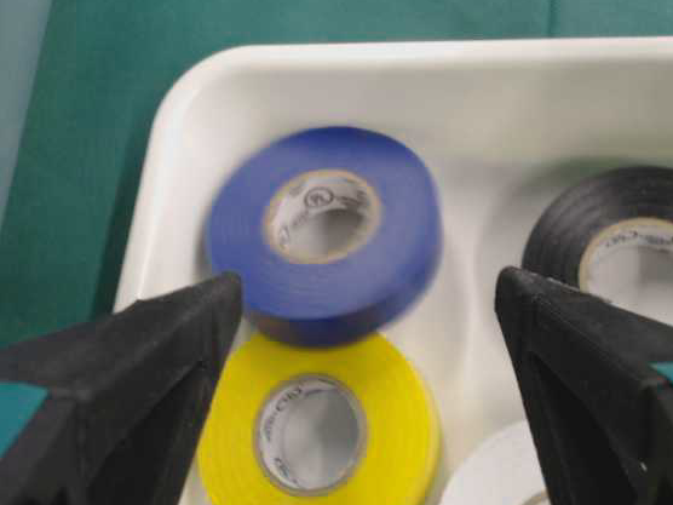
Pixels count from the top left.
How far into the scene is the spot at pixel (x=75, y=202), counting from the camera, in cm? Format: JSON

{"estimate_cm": 29.4}

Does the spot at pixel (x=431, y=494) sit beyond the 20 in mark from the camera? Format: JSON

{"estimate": false}

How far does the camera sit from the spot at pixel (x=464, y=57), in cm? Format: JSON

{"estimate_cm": 21.8}

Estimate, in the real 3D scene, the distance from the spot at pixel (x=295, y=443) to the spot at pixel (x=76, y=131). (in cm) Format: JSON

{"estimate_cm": 15.3}

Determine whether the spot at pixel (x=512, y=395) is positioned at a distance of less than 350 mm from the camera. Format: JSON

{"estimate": true}

